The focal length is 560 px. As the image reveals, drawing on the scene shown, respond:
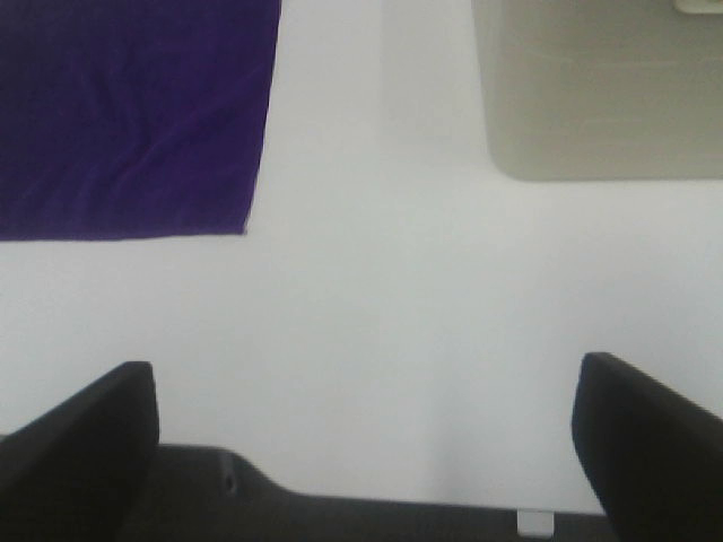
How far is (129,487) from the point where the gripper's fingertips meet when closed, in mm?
48

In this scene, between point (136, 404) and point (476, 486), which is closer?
point (136, 404)

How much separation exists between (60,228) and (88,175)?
0.050 m

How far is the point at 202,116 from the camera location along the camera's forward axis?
0.483m

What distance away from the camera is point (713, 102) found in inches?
13.76

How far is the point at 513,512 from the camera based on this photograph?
331mm

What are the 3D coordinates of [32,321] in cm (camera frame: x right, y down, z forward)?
(-23.2, 4.9, 40.2)

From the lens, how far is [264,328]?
0.391m

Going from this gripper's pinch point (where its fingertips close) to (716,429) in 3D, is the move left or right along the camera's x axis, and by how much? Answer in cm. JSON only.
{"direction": "right", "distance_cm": 5.4}

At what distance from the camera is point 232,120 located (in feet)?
1.577

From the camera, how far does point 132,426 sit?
0.354ft

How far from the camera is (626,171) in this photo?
418mm

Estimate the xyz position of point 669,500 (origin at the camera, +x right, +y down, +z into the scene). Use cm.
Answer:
(4.8, 3.9, 8.9)

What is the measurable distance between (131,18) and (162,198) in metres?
0.217

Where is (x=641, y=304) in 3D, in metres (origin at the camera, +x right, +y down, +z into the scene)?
(0.188, 0.036, 0.384)

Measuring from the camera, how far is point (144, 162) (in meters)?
0.462

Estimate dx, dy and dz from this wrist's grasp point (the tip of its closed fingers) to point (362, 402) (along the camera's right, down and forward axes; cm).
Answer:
(0.0, 6.6, 24.3)

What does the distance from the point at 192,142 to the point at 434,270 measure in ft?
0.747

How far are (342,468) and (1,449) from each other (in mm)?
282

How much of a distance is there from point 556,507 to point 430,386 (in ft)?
0.321

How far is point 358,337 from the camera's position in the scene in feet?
1.258

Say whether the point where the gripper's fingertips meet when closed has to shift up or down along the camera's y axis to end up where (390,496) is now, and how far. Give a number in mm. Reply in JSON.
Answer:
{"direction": "down", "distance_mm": 114}

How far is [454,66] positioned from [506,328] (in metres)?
0.246

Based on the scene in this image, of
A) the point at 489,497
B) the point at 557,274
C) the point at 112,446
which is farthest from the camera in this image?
the point at 557,274

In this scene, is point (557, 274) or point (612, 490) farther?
point (557, 274)

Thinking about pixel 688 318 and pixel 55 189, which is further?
pixel 55 189

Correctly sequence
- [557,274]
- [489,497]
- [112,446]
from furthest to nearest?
[557,274]
[489,497]
[112,446]
